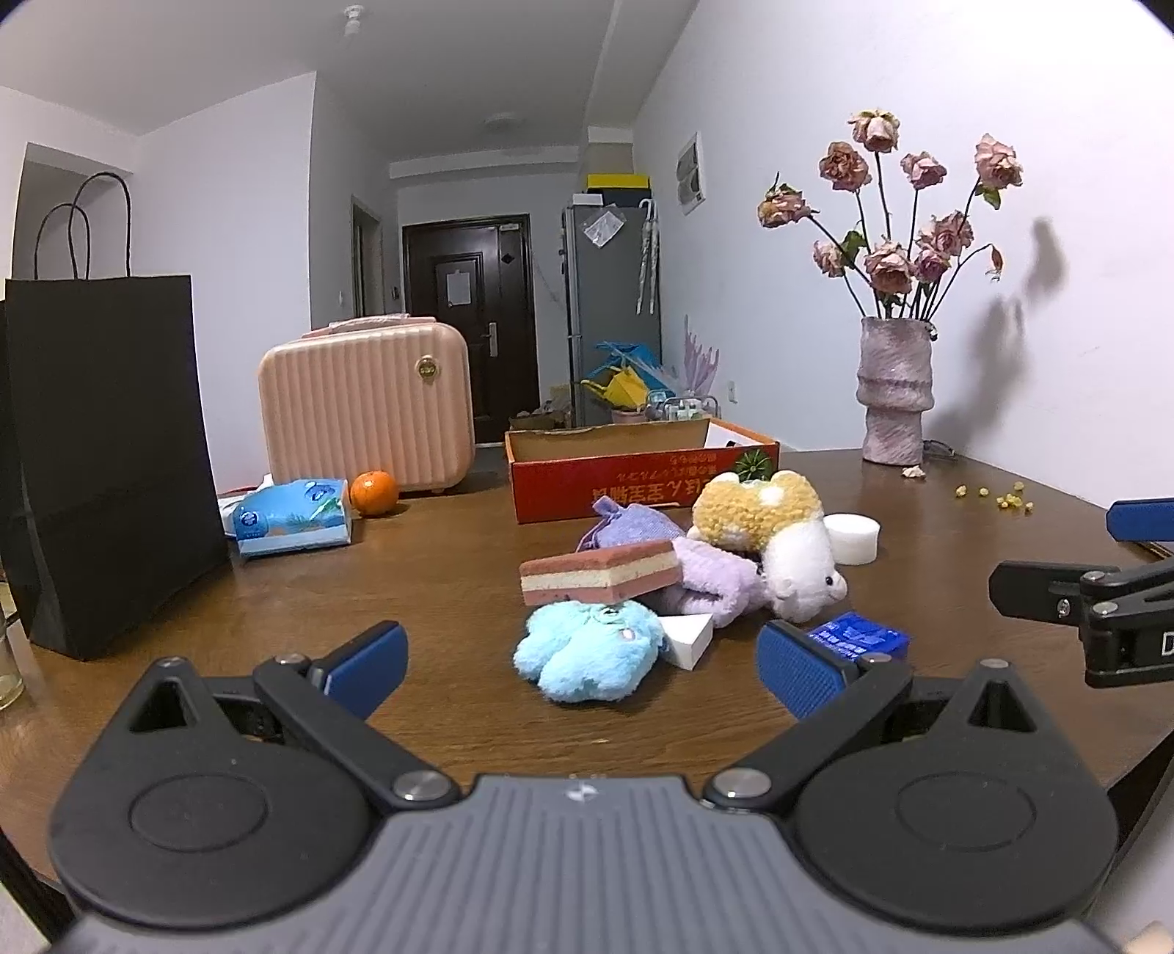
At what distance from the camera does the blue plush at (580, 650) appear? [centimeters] 30.2 cm.
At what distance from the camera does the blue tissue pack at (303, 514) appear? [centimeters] 53.5 cm.
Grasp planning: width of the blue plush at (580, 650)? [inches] 3.4 in.
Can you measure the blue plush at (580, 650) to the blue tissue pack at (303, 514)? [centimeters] 38.4 cm.
